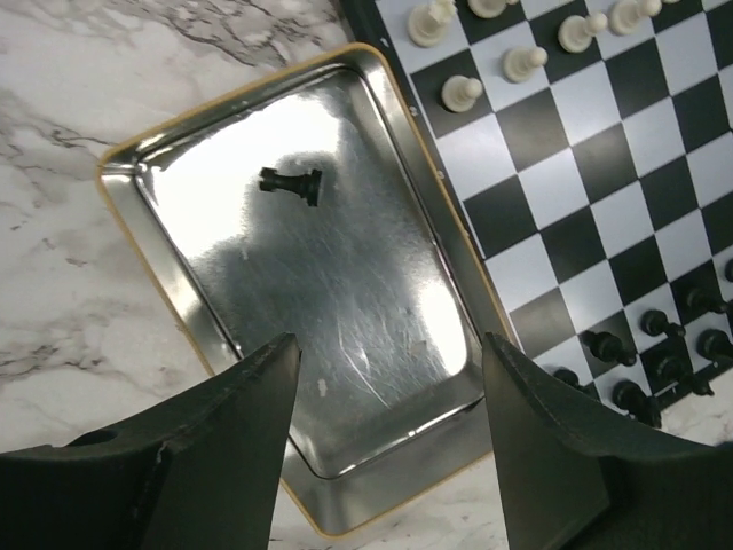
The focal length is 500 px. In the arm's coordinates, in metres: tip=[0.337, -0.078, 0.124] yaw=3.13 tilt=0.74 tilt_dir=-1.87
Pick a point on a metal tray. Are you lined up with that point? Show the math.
Metal tray: at (349, 272)
Where the gripper would land, going straight down: (342, 284)
Offset right in the image: about 0.004 m
Offset up in the image: about 0.006 m
Image right, in the arm's axes = (cos(yaw), sin(yaw)) = (cos(3.13), sin(3.13)) = (-1.000, 0.012)
Image up, in the arm's axes = (-sin(yaw), cos(yaw)) = (-0.012, -1.000)
Move = offset right * image right + offset up * image up = 0.004 * (-1.000, 0.012) + 0.006 * (-0.012, -1.000) = (-0.004, -0.006) m
Target = tip + move = (0.337, -0.078) + (-0.004, -0.006) = (0.333, -0.084) m
Distance to move = sqrt((-0.004)^2 + (-0.006)^2) = 0.007 m
Lined up (within 0.02 m)? 0.007 < 0.02, so yes
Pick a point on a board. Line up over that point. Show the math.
Board: at (632, 166)
Where the gripper would land, going straight down: (342, 284)
Offset right in the image: about 0.151 m
Offset up in the image: about 0.060 m
Image right, in the arm's axes = (cos(yaw), sin(yaw)) = (cos(3.13), sin(3.13)) = (-1.000, 0.012)
Image up, in the arm's axes = (-sin(yaw), cos(yaw)) = (-0.012, -1.000)
Move = offset right * image right + offset up * image up = 0.151 * (-1.000, 0.012) + 0.060 * (-0.012, -1.000) = (-0.152, -0.058) m
Target = tip + move = (0.337, -0.078) + (-0.152, -0.058) = (0.185, -0.136) m
Distance to move = sqrt((-0.152)^2 + (-0.058)^2) = 0.163 m
Lined up already (within 0.02 m)? 0.163 >= 0.02, so no
